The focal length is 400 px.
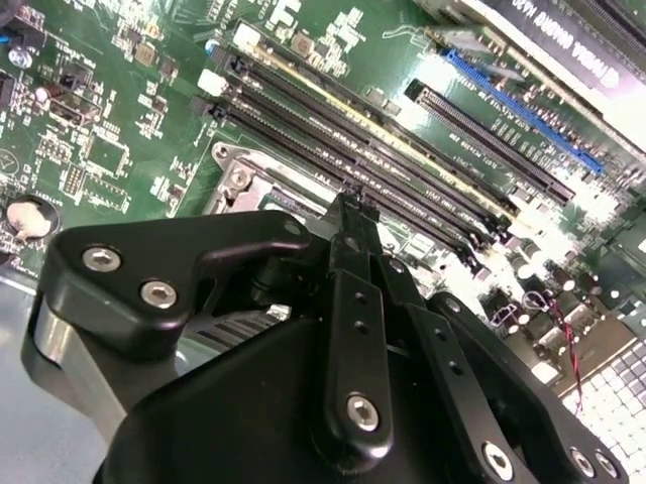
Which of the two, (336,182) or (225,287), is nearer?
(225,287)

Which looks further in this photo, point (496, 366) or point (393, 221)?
point (393, 221)

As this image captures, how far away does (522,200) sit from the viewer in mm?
191

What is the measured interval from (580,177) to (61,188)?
24.9 centimetres

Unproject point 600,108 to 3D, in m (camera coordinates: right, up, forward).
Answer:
(0.073, 0.035, 0.104)

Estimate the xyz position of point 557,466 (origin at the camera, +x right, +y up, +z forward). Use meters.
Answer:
(0.045, -0.043, 0.075)

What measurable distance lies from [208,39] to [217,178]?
0.194ft

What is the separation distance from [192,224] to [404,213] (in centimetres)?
12.2

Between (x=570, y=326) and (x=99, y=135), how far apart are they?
25.4 centimetres

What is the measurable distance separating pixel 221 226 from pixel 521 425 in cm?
8.3

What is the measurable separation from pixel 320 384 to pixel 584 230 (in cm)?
19.1

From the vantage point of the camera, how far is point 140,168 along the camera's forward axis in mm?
186

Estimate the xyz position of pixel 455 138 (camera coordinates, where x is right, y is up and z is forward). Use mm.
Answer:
(60, 45, 178)

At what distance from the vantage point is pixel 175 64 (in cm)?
16.4

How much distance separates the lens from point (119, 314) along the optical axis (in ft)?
0.216

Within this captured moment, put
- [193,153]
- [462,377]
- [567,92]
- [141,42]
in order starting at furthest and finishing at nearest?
[193,153] → [141,42] → [567,92] → [462,377]

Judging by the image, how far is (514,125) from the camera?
17.6cm

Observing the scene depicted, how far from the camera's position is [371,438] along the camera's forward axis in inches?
2.37

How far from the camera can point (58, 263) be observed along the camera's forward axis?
6.8 cm

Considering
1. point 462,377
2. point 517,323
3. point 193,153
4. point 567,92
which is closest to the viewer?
point 462,377

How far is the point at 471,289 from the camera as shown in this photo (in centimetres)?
21.9

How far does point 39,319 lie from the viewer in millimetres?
73

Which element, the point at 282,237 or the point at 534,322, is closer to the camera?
the point at 282,237
